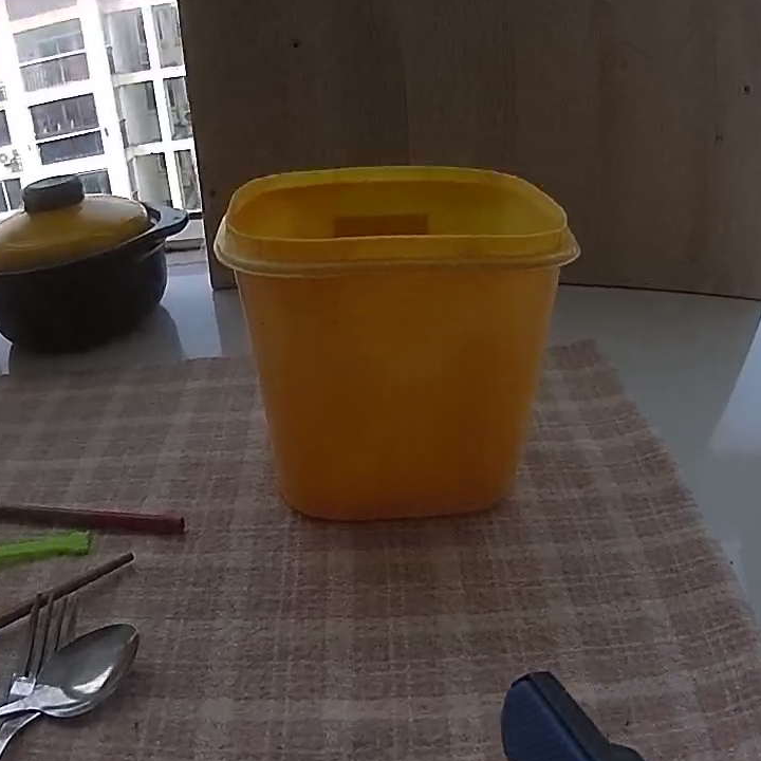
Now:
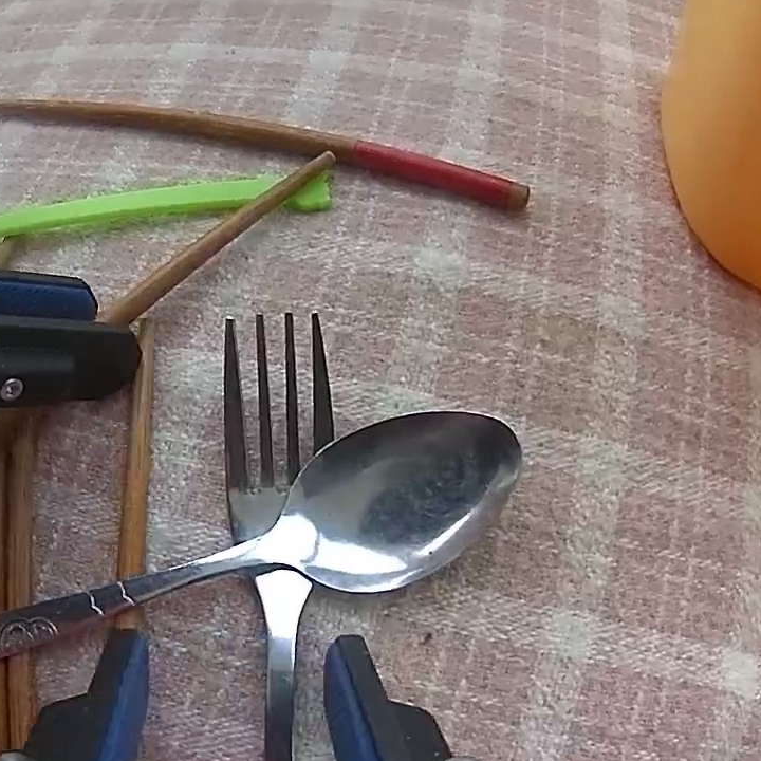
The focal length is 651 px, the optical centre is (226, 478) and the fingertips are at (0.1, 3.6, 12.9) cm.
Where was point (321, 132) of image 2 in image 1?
[81, 508]
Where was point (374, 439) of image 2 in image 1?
[86, 641]
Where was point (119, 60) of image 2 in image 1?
out of view
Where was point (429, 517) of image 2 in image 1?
[100, 673]
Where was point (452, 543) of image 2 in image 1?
[107, 683]
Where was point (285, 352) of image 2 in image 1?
[59, 612]
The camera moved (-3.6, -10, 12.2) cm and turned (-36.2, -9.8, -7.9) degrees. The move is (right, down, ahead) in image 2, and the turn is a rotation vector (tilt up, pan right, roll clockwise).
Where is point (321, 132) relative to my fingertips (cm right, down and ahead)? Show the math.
In image 1: (81, 508)
Lens distortion: too large to triangulate
Depth by eye ~ 16.1 cm
Right of the camera ~ 2.6 cm
Down from the camera ~ -9.6 cm
From the fingertips = (right, down, depth) - fingertips = (2.6, -9.6, 16.1) - (0.1, 3.6, 12.9) = (2.5, -13.2, 3.2) cm
Would closing now pinch that exact spot? no
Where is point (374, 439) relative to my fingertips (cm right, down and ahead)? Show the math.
In image 1: (86, 641)
Lens distortion: small
With the camera's turn undone = (86, 641) rotated by (36.2, 9.8, 7.9) degrees = (207, 200)
Shift in y = 200 - 439 = -239 px
Pixels from centre = 200 - 478 = -278 px
Depth = (focal length * move down - pixels from centre * move ahead) / shift = (651 * (-10) - (-278) * 12.2) / (-239) = (-6510 - (-3391.6)) / (-239) = -3118.4 / (-239) = 13.0 cm
Right of the camera = (x - centre x) * depth / focal length = (374 - 226) * 13.0 / 651 = 3.0 cm
Down from the camera = (y - centre y) * depth / focal length = (439 - 478) * 13.0 / 651 = -0.8 cm
From the fingertips = (right, down, depth) - fingertips = (3.0, -0.8, 13.0) - (0.1, 3.6, 12.9) = (2.9, -4.4, 0.1) cm
Would closing now pinch that exact spot? no
